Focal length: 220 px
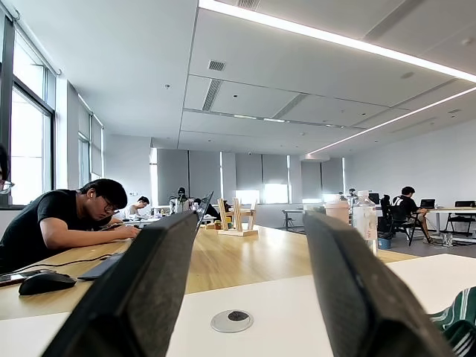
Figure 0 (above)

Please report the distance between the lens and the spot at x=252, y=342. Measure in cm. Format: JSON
{"value_cm": 24.4}

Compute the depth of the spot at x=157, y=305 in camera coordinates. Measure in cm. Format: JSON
{"value_cm": 6.3}

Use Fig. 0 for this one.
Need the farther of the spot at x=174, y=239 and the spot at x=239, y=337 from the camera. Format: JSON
{"value": "spot at x=239, y=337"}

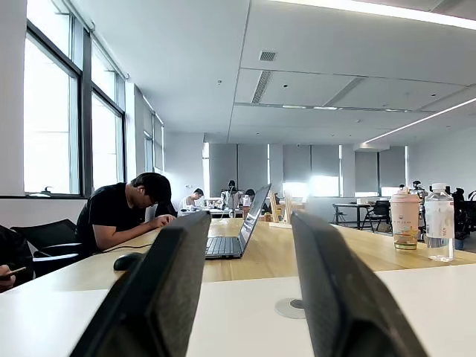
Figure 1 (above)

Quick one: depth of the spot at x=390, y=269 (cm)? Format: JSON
{"value_cm": 45.9}

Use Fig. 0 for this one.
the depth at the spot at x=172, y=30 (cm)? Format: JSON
{"value_cm": 212.1}

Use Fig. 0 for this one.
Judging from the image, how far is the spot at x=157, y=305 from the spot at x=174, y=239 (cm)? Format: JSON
{"value_cm": 1.9}

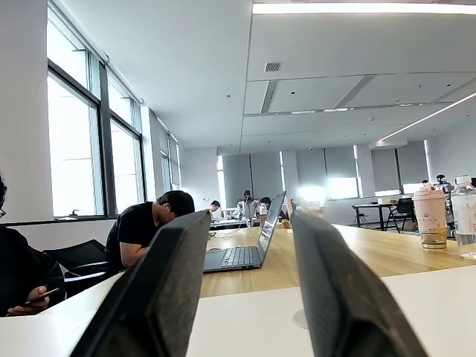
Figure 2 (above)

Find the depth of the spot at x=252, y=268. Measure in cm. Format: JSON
{"value_cm": 56.6}

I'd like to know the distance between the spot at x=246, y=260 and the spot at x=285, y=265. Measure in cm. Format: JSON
{"value_cm": 11.0}

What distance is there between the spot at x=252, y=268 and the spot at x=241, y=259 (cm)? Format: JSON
{"value_cm": 7.1}

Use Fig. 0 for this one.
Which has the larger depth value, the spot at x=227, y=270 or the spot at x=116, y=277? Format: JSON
{"value": "spot at x=227, y=270"}

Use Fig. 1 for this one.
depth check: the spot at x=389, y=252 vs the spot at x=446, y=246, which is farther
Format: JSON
{"value": "spot at x=389, y=252"}

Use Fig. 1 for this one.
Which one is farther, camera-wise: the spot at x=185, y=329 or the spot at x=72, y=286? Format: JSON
{"value": "spot at x=72, y=286"}

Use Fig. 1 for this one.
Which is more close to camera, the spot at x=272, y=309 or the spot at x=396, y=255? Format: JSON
{"value": "spot at x=272, y=309"}

